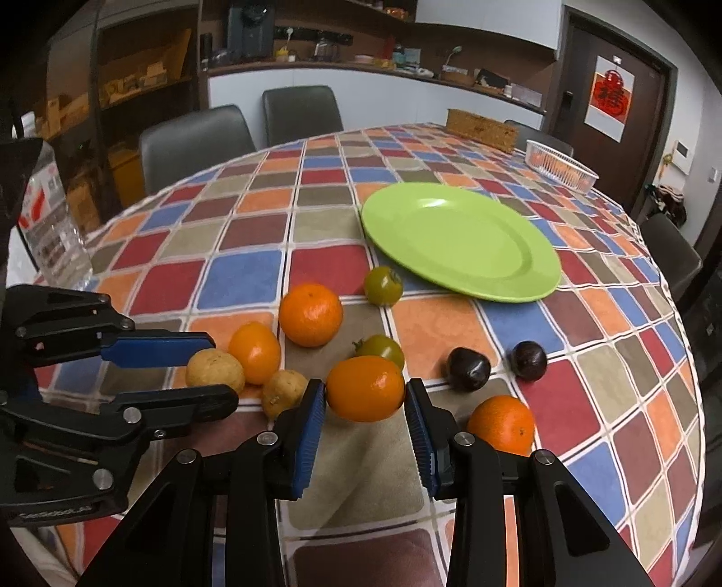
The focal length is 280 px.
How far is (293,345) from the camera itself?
0.174 metres

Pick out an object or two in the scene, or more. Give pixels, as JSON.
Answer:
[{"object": "clear plastic bottle", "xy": [50, 217]}]

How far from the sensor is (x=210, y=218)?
283mm

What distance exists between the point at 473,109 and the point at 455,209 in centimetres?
178.8

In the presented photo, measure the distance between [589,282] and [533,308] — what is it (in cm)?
13.7

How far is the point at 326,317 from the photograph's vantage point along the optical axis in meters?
0.158

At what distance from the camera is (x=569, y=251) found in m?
0.306

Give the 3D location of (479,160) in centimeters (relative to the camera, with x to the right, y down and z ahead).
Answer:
(27.8, -36.7, 56.7)

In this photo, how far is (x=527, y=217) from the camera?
0.354m

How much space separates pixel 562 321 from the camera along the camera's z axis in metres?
0.210

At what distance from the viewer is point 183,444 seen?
0.119m

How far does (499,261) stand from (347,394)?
0.218m

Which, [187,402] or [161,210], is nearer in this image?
[187,402]

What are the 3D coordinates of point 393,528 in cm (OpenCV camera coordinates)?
(1.4, 10.5, 10.4)

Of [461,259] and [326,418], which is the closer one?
[326,418]

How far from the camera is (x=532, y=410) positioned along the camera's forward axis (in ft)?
0.495

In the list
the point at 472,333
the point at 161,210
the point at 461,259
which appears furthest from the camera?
the point at 161,210

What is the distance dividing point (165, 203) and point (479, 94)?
1.958 m
